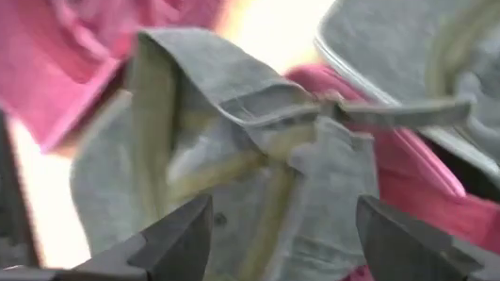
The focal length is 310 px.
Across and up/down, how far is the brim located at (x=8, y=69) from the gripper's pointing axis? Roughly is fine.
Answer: 0.25 metres to the left, then 0.04 metres up
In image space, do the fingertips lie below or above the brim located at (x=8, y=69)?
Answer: below
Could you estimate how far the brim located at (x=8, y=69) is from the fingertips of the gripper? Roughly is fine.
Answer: 0.32 metres
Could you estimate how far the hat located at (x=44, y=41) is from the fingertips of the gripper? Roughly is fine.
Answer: 0.30 metres
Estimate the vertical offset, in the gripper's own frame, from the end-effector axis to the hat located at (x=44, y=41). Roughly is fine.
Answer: 0.06 metres up
